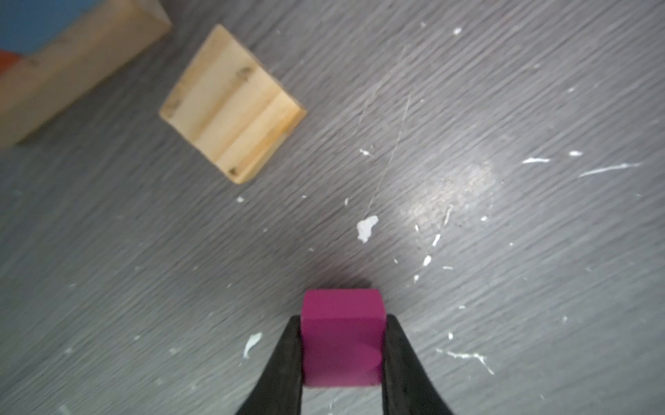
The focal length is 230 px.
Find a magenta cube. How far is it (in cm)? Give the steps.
Pixel: (343, 316)
Opposite edges: (302, 338), (384, 337)
Size in pixels = √((384 − 302)² + (338 − 337)²) = 82 px
Actual size ≈ 2.8 cm
Distance from the camera = focal length × actual size / size in pixels = 230 × 2.8 / 82 = 7.9 cm
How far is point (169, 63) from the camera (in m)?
0.076
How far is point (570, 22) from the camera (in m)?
0.071
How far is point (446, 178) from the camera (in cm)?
8.5
